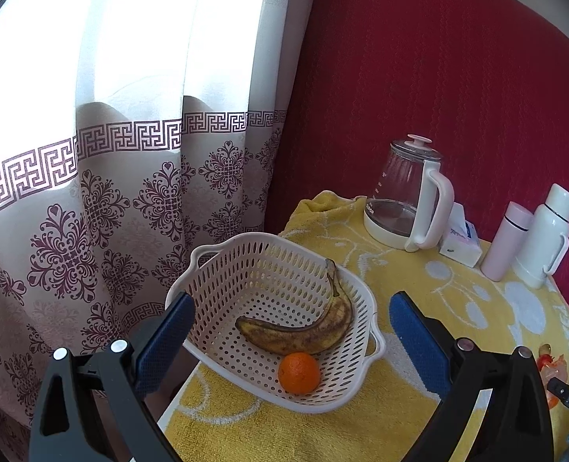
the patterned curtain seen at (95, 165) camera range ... 0.301 m
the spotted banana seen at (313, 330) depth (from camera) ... 0.220 m
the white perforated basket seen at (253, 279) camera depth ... 0.284 m
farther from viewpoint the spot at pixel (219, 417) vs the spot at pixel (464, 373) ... the spot at pixel (219, 417)
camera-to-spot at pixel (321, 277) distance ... 0.269 m
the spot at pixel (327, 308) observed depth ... 0.235 m
